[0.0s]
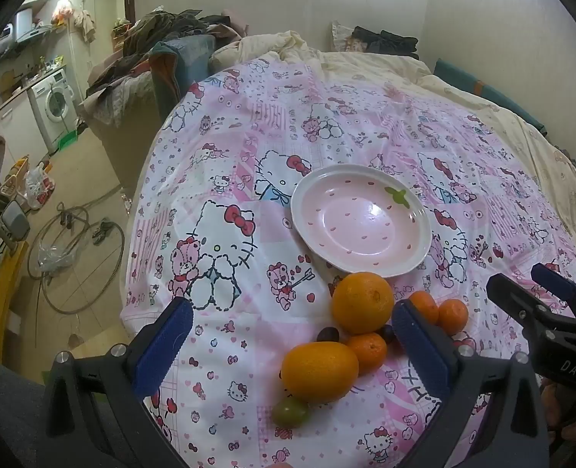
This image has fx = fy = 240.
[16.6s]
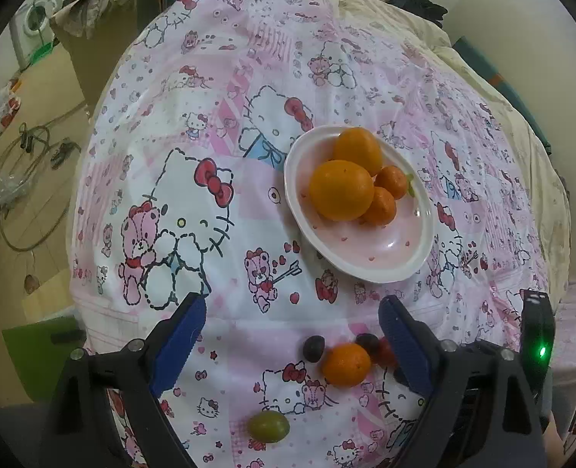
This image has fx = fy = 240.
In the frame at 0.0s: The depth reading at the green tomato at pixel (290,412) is 14.7 cm.
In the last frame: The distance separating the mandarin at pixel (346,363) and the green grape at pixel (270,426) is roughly 8.2 cm.
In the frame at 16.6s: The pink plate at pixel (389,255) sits 24.8 cm from the camera.
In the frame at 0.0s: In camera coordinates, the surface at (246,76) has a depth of 50.4 cm.
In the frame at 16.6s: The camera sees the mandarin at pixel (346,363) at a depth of 17.2 cm.
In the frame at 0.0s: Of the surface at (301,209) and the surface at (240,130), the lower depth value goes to the surface at (301,209).
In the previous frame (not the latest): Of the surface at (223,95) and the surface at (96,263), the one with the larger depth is the surface at (96,263).
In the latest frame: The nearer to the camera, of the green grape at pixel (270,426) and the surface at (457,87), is the green grape at pixel (270,426).
